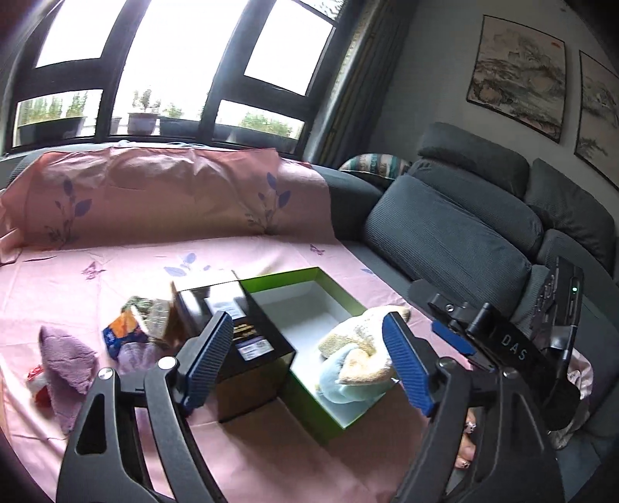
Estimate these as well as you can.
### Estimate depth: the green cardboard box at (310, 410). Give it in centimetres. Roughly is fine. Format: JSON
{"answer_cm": 24}

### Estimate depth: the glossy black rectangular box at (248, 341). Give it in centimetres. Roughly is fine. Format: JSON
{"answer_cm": 22}

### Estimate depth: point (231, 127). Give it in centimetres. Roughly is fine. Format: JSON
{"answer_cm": 120}

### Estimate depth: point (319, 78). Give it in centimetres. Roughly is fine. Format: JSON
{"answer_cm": 123}

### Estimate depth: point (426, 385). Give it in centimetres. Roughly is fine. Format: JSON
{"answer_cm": 7}

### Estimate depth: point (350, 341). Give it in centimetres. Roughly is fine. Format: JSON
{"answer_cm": 33}

